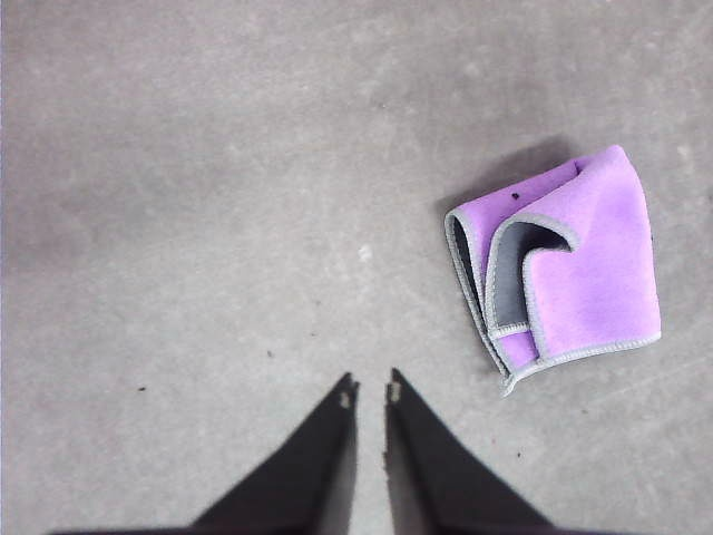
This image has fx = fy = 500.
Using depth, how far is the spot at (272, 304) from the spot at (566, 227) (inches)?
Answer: Looks like 7.0 in.
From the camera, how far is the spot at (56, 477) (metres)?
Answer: Estimated at 0.283 m.
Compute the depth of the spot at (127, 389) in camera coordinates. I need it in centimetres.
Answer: It's roughly 29.3 cm from the lens.
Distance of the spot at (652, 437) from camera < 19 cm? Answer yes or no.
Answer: No.
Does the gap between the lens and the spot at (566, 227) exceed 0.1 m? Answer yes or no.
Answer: Yes.
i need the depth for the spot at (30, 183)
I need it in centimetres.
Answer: I'd estimate 28.6 cm.
